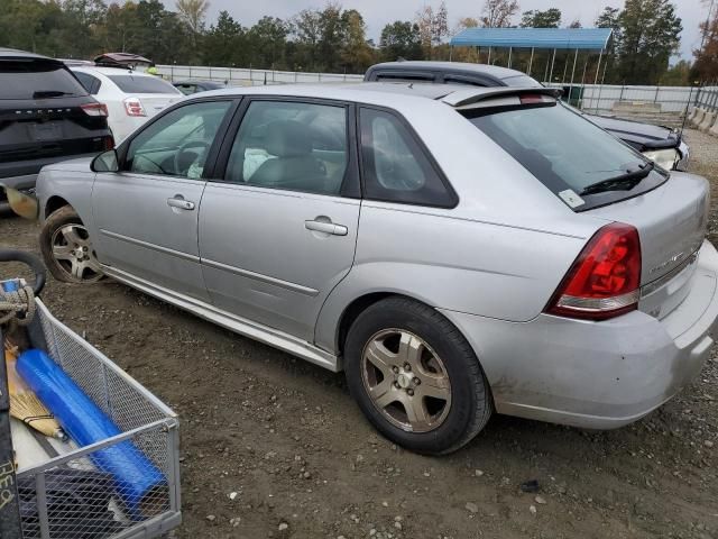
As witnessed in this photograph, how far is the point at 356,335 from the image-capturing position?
282 cm

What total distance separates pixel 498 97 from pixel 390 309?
47.0 inches

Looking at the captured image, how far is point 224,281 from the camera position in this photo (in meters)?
3.38

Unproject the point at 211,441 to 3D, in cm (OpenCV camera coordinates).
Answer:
(-71, 83, 290)

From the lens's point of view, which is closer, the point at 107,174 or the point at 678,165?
the point at 107,174

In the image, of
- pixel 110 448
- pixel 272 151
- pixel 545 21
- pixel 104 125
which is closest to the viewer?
pixel 110 448

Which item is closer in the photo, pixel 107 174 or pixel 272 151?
pixel 272 151

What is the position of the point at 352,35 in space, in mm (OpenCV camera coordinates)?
(-582, -22061, 56781)

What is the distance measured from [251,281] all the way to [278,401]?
666mm

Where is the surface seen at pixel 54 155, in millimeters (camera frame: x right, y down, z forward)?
(-3065, -1146, 6059)

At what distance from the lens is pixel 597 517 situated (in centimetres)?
249

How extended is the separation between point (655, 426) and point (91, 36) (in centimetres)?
6625

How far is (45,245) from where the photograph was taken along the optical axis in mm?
4695

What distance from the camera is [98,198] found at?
4.14 meters

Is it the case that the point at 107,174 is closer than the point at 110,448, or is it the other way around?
the point at 110,448

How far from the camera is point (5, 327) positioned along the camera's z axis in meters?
2.44

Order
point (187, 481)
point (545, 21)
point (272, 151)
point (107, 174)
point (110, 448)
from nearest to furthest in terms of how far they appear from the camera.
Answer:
point (110, 448) < point (187, 481) < point (272, 151) < point (107, 174) < point (545, 21)

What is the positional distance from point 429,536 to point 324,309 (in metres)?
1.11

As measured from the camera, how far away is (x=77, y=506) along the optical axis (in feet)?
6.18

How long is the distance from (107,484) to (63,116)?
5.17 m

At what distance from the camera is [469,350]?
247 centimetres

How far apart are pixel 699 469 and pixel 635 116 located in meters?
28.8

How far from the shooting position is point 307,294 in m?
2.97
